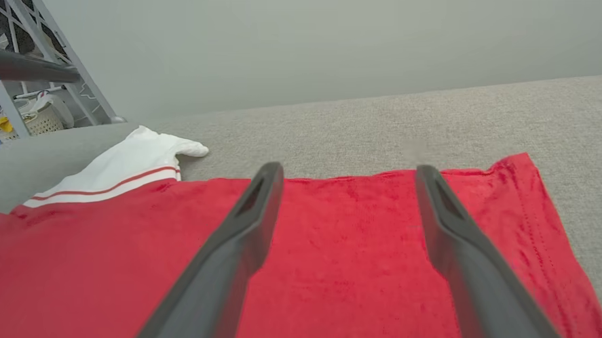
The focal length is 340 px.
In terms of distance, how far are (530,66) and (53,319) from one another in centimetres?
58.3

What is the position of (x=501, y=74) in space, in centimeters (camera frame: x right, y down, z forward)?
(30.3, -14.2, 46.6)

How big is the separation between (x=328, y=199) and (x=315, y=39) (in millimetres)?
368

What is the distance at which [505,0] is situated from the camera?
39.9cm

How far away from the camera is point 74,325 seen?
0.197 m

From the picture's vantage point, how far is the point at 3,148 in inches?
19.34

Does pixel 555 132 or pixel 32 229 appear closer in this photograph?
pixel 555 132

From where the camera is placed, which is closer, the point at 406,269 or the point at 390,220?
the point at 406,269

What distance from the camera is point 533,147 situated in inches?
8.72

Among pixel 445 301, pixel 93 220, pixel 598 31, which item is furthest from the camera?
pixel 598 31

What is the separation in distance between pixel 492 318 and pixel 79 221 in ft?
0.961

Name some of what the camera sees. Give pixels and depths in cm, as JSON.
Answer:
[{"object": "plain grey wall", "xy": [379, 2], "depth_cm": 44.9}, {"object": "pale basket", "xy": [42, 116], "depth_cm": 123.0}]

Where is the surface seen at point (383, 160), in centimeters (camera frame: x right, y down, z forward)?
(6.2, -0.6, 24.8)

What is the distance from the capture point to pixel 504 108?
0.270 metres

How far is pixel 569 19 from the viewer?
0.390 m

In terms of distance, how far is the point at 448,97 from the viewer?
0.316 m

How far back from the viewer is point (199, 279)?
7.2 cm
